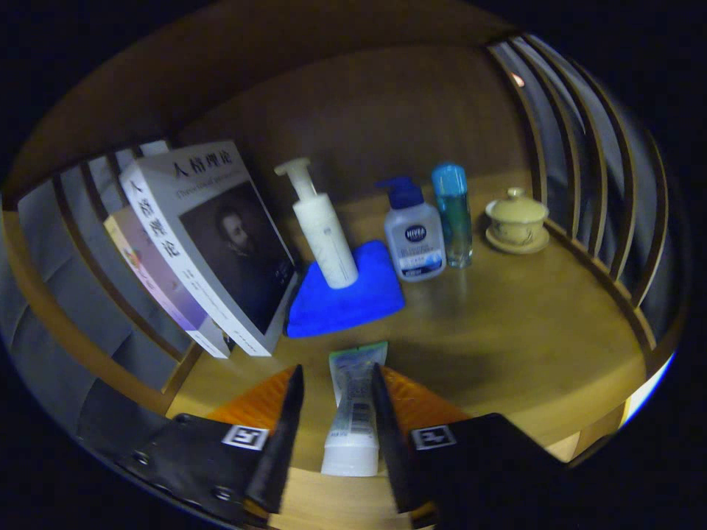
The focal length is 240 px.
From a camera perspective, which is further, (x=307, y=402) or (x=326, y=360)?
(x=326, y=360)

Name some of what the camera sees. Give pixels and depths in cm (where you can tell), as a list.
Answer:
- tube (353, 397)
- blue cloth (348, 297): 26.0 cm
- saucer (529, 248): 23.7 cm
- wooden table (515, 332): 17.6 cm
- blue-capped pump bottle (412, 235): 24.1 cm
- slim blue bottle (453, 213): 23.4 cm

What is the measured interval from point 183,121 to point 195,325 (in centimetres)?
36.4

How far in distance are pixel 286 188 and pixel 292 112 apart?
13.1 centimetres

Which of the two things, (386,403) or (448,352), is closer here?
(386,403)

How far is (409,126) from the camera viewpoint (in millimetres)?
259

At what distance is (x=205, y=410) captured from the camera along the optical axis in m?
0.183

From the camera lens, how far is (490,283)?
240 mm

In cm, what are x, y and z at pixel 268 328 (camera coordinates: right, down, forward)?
(-9.5, 8.1, 24.8)

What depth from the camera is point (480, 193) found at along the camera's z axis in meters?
0.300

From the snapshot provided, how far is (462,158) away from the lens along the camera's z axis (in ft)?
0.900

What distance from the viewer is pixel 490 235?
284 mm

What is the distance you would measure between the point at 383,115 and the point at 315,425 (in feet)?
1.295

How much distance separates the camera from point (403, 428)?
0.071 m

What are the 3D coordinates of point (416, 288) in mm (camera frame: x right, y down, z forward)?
(73, 31, 271)

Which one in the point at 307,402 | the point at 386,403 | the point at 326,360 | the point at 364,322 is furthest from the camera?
the point at 364,322

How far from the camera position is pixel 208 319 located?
239 mm

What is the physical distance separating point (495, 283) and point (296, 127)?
33.6cm
